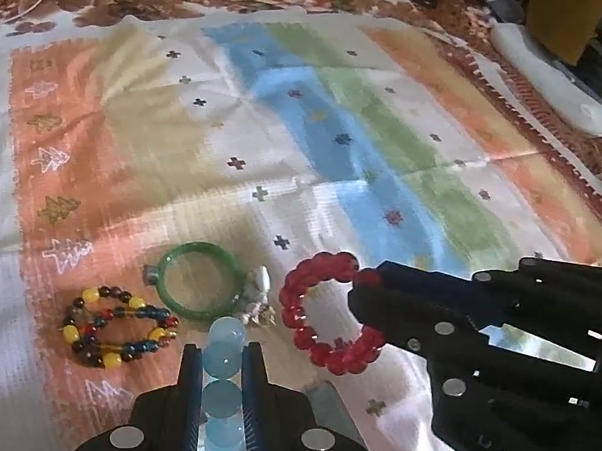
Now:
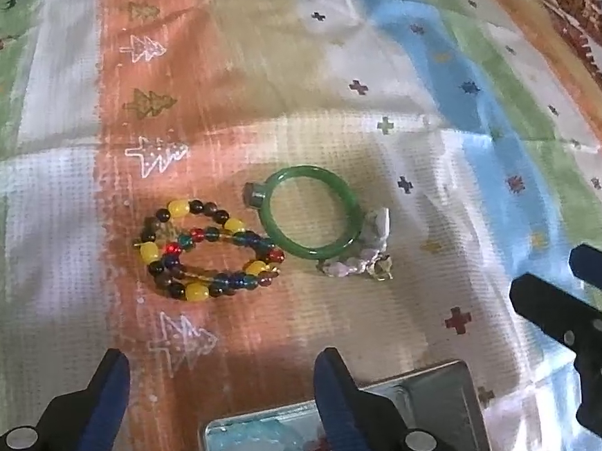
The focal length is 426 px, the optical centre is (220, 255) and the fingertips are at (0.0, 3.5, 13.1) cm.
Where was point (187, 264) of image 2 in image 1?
[101, 338]
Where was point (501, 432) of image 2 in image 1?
[399, 435]
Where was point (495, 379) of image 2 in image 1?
[384, 391]
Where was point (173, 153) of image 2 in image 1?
[80, 250]
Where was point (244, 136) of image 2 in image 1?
[137, 226]
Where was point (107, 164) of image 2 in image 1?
[29, 266]
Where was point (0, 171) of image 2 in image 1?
out of view
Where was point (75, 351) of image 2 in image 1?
[23, 418]
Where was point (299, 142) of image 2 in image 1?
[185, 223]
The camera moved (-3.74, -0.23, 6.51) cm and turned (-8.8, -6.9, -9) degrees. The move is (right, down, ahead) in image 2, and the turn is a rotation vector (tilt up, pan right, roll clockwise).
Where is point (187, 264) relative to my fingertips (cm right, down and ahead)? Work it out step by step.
In image 1: (101, 338)
Lens distortion: too large to triangulate
Estimated depth ~ 27.0 cm
Right of the camera = (x - centre x) * depth / focal length = (187 - 220) * 27.0 / 426 = -2.1 cm
Down from the camera = (y - centre y) * depth / focal length = (264 - 255) * 27.0 / 426 = 0.6 cm
From the fingertips = (right, down, depth) - fingertips = (-2.1, 0.6, 27.0) - (0.0, 3.5, 13.1) = (-2.1, -2.9, 13.9) cm
Would closing now pinch that exact spot? no
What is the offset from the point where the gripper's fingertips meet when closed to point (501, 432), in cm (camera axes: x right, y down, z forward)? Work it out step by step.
In image 1: (399, 435)
Lens distortion: too large to triangulate
Estimated depth ~ 22.3 cm
Right of the camera ~ 18.9 cm
Down from the camera ~ 12.0 cm
From the fingertips = (right, down, depth) - fingertips = (18.9, 12.0, 22.3) - (0.0, 3.5, 13.1) = (18.9, 8.5, 9.2) cm
Would closing now pinch that exact spot? no
